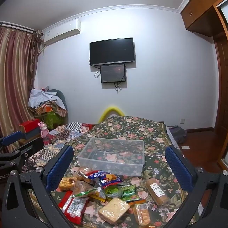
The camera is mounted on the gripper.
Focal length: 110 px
**Range to the pale rice cake block at pixel x=114, y=209?
(1) 10.2 cm
(2) 19.8 cm**
(2) 19.8 cm

**What's the spatial distance between the blue packet at pixel x=103, y=177 and the spot at x=69, y=137?
(1) 40.6 cm
(2) 25.8 cm
(3) 64.0 cm
(4) 100.8 cm**
(4) 100.8 cm

**I want to know how far the blue packet at pixel x=103, y=177 is from the camera.
(1) 10.2 cm
(2) 17.0 cm
(3) 28.6 cm
(4) 47.9 cm**
(3) 28.6 cm

**Say which is more distant from the camera: the spot at x=150, y=72 or the brown biscuit roll at pixel x=157, y=191.
(1) the spot at x=150, y=72
(2) the brown biscuit roll at pixel x=157, y=191**
(1) the spot at x=150, y=72

**How far is the spot at x=69, y=137 from me, looking through this camera?
(1) 116.6 cm
(2) 56.1 cm
(3) 39.0 cm
(4) 80.9 cm**
(1) 116.6 cm

**Is the spot at x=95, y=85 at less than 80 cm from the camera?
(1) Yes
(2) No**
(2) No

